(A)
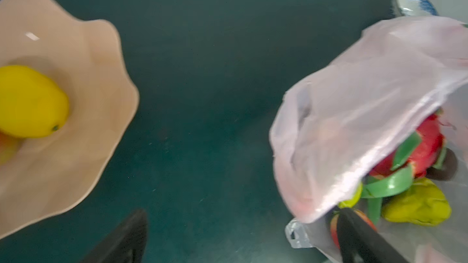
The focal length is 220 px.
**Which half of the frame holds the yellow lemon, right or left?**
Left

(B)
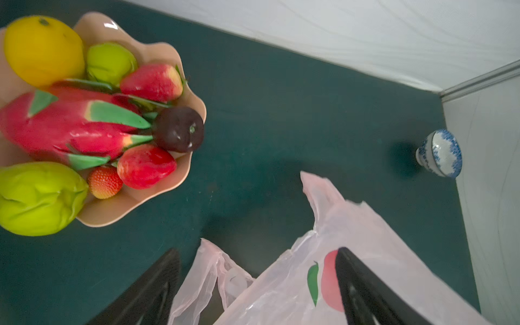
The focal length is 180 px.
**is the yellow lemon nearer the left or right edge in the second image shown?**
Left

